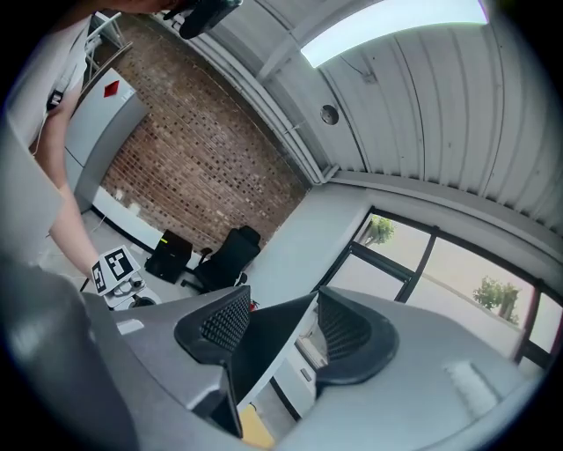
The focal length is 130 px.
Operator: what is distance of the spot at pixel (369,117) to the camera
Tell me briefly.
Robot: Roughly 1.03m.
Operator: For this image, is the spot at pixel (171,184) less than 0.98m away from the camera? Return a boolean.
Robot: false
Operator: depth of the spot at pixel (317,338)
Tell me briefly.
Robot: 1.39m, roughly.
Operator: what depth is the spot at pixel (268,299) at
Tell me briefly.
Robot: It's 1.67m away.
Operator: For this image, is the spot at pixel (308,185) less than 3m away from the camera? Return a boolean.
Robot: true
